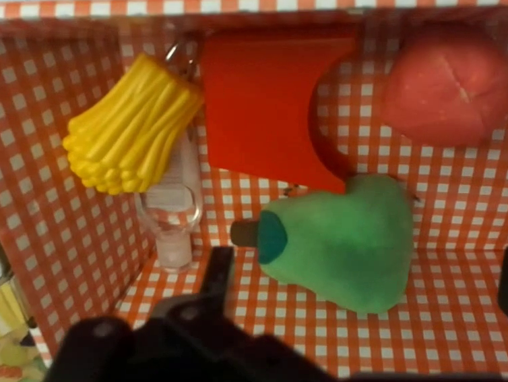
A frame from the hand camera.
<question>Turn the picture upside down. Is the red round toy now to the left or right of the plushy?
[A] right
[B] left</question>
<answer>B</answer>
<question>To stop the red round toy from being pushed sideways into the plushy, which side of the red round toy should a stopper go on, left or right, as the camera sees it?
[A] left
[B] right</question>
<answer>A</answer>
